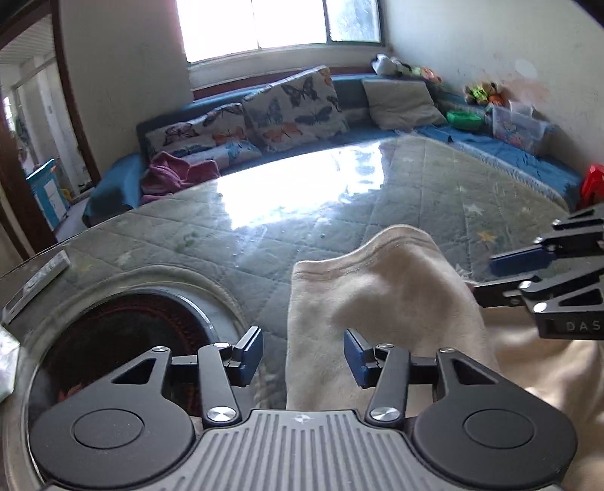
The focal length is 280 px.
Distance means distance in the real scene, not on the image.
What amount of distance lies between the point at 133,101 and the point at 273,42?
145.4 cm

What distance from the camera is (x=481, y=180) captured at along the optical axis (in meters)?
0.357

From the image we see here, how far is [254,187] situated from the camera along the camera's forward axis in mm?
394

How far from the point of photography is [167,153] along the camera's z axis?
1.241 metres

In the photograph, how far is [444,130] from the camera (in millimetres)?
1572

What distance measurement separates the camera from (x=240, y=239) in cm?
29.8

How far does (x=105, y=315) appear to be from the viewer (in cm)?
23.5

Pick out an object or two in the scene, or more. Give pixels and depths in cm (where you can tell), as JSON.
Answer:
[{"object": "cream garment", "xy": [381, 302], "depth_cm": 18.6}, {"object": "flat box", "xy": [34, 283]}, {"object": "dark round inset", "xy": [125, 340], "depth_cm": 21.0}]

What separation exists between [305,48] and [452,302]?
2.729 metres

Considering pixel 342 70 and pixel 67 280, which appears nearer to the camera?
pixel 67 280

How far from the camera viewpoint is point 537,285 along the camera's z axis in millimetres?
121

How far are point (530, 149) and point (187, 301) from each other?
2.001 metres

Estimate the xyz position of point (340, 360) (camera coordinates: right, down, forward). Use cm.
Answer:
(2.3, 6.2, 17.6)

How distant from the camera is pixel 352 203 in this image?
331 millimetres

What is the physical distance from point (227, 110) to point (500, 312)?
1689 millimetres

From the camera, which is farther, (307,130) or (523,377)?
(307,130)

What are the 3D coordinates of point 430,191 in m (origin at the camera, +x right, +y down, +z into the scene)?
(0.167, -0.099, 0.339)

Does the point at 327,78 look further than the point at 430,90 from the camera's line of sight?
No
